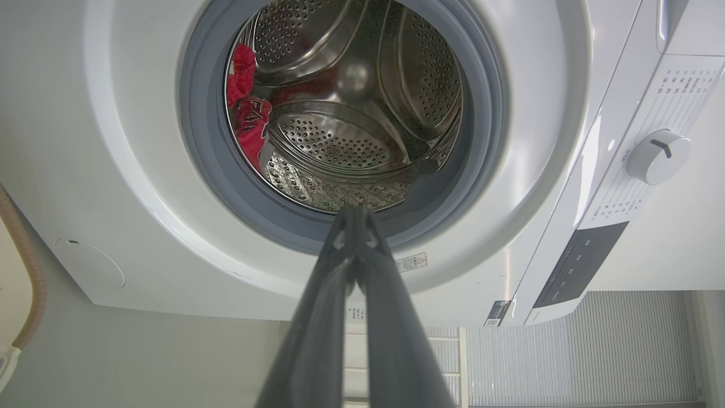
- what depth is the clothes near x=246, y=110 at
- about 0.488 m
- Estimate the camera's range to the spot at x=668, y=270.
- about 0.445 m
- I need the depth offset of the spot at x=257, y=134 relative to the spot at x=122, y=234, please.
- about 0.102 m
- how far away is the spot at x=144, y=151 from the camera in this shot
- about 0.325 m
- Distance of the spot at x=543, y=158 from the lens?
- about 0.305 m
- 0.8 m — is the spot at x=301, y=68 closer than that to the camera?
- yes
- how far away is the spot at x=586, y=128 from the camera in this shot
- about 0.273 m
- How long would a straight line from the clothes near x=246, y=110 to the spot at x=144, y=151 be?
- about 0.198 m
